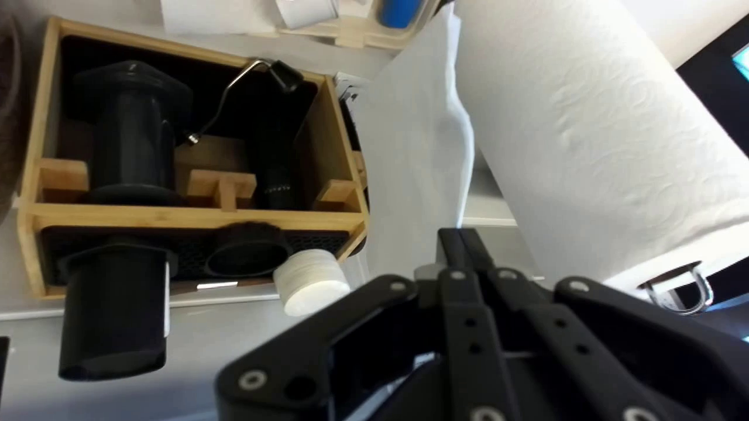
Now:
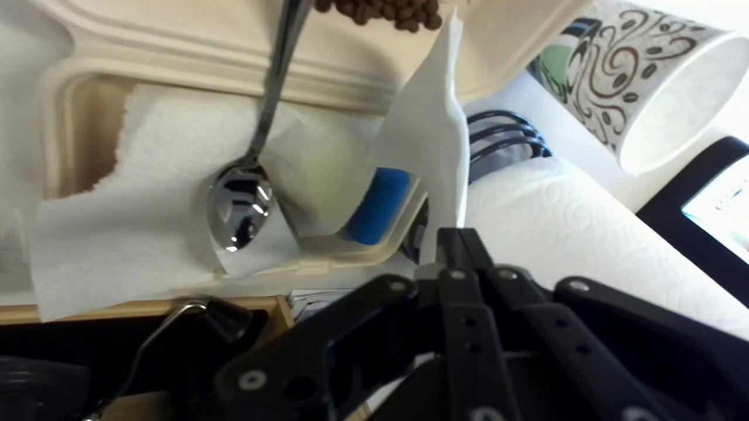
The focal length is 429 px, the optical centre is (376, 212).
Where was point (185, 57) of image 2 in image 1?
out of view
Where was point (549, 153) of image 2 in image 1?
out of view
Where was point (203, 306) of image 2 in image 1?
[269, 64]
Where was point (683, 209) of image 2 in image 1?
[735, 58]
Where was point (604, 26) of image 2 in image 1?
out of view
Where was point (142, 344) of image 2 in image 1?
[226, 87]
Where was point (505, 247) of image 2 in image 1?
[498, 26]
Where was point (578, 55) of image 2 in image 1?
out of view
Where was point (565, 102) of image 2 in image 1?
out of view
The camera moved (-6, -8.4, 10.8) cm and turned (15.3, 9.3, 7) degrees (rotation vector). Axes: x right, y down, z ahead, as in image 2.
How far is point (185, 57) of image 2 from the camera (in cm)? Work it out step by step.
Match in image 1: out of view, so can't triangulate
Depth ≈ 18.2 cm
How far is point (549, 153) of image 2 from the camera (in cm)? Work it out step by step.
Match in image 1: out of view, so can't triangulate
Depth ≈ 35.8 cm
